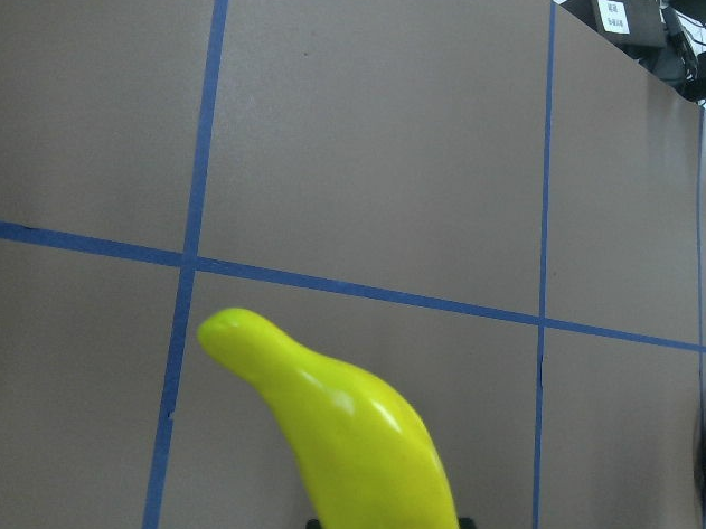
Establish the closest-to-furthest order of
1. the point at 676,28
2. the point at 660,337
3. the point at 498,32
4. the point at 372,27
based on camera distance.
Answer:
the point at 372,27
the point at 498,32
the point at 660,337
the point at 676,28

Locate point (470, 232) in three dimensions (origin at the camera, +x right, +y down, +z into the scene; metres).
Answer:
(0.118, -0.033, 0.521)

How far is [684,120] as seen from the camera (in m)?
0.825

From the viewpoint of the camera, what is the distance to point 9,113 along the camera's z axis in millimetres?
305

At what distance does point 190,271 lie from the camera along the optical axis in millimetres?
358

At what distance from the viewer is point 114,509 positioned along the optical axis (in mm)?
318

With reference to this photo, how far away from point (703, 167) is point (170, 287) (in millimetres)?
880

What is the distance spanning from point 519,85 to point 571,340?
0.298m

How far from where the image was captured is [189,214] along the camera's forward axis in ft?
1.184

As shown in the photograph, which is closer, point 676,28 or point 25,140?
point 25,140

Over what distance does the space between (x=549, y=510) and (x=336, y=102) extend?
475 mm

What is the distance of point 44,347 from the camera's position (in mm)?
305

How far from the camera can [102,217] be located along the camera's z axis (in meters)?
0.329

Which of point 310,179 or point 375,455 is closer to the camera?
point 375,455

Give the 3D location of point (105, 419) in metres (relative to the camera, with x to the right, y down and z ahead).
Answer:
(-0.153, 0.096, 0.320)

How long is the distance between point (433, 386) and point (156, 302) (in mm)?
258

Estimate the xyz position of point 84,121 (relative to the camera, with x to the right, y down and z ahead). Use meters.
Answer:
(-0.169, -0.090, 0.327)

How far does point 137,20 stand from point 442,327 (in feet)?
1.146

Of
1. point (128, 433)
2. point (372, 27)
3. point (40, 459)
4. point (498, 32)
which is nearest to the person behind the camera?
point (40, 459)

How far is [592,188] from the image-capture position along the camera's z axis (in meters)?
0.655

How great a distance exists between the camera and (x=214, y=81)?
379mm

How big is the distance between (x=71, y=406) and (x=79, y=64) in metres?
0.213

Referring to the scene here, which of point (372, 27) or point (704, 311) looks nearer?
point (372, 27)
